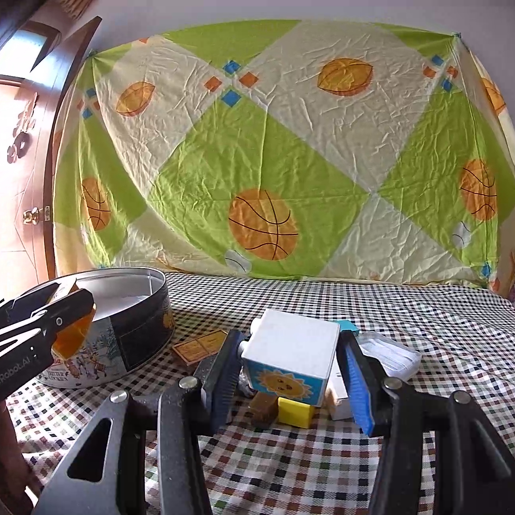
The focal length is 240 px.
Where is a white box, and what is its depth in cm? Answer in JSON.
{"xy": [289, 351], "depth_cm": 10.0}
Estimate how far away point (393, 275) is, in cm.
53.1
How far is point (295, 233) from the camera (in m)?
0.521
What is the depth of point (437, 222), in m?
0.486
